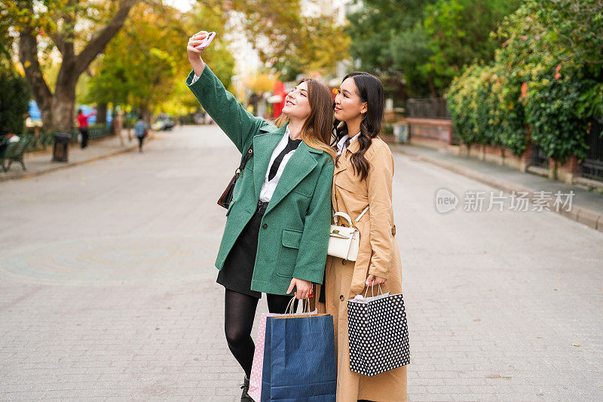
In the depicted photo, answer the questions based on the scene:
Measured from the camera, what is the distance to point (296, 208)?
3.08 m

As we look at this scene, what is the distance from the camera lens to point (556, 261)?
766 cm

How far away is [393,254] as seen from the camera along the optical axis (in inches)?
124

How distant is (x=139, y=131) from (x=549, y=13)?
22.9 meters

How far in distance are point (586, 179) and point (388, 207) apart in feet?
39.0

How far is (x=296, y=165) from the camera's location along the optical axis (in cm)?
309

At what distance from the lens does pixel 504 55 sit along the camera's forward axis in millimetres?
16938

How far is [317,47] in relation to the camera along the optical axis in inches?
1046

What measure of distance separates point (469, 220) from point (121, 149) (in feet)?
77.2

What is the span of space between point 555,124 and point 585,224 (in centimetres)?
440

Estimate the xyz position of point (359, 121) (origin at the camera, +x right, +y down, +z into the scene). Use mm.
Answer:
(298, -403, 3193)

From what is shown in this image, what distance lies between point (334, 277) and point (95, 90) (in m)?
34.5

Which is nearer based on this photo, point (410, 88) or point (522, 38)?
point (522, 38)

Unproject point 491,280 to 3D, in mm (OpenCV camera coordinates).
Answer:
(2041, 849, 6719)

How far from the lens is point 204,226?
9703 mm

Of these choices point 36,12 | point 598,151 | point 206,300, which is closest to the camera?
point 206,300

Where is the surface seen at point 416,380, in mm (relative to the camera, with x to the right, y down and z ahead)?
(752, 1173, 4098)

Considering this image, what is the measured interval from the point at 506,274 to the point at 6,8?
14398 millimetres

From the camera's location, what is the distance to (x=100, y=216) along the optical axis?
35.3 ft

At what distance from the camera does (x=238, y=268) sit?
3.23 m

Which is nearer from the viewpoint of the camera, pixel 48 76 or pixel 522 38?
pixel 522 38

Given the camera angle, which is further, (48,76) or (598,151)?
(48,76)

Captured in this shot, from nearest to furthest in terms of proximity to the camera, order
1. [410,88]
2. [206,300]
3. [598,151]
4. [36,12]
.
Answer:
[206,300] < [598,151] < [36,12] < [410,88]
